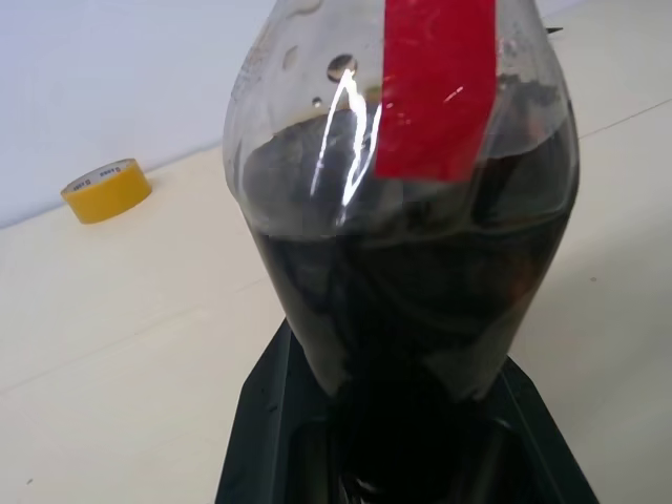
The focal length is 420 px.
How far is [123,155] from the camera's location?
56.0 centimetres

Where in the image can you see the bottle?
[404,200]

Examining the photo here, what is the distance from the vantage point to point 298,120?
0.216 feet

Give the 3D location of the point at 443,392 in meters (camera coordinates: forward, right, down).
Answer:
(0.061, 0.016, 0.020)

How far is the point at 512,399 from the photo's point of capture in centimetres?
6.6

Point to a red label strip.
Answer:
[437,84]

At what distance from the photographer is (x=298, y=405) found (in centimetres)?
6.1

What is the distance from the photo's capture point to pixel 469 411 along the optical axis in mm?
65

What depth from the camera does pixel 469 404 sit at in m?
0.064

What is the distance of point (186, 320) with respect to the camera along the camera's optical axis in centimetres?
26.3

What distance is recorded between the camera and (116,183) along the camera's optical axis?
465mm

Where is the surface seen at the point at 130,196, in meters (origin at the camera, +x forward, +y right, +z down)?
(0.479, -0.237, -0.067)
